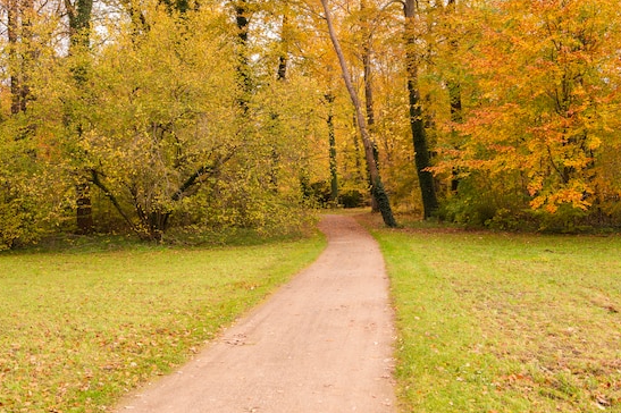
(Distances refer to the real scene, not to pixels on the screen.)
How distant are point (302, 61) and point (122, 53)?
9.63 metres

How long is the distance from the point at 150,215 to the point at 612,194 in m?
16.0

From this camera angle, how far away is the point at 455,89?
2038 cm

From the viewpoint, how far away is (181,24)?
18.1 m

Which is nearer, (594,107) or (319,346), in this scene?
(319,346)

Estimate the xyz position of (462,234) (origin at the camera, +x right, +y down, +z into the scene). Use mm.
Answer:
(5466, 996, 18645)

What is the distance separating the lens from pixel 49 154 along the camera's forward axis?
18.1m

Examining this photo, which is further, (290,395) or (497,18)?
(497,18)

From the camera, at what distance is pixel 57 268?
1428cm

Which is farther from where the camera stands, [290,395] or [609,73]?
[609,73]

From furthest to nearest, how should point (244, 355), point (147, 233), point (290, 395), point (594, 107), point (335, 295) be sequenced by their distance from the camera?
point (147, 233) > point (594, 107) > point (335, 295) > point (244, 355) > point (290, 395)

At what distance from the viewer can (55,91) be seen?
54.6ft

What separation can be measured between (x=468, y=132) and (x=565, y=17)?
4.16 meters

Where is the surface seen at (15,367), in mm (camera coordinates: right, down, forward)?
(-3367, 1832, 5763)

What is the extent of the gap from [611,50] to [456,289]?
1015cm

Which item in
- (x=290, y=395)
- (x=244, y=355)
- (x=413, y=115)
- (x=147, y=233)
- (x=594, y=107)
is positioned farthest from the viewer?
(x=413, y=115)

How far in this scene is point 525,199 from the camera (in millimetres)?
19253

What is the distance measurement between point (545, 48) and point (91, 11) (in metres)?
17.7

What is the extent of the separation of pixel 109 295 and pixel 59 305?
1.06 m

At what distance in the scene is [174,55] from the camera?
17.2 m

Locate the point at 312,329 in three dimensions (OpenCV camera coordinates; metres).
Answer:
(0.03, 1.73, 7.23)

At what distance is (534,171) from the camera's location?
15.7m

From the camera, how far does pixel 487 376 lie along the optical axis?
514 cm
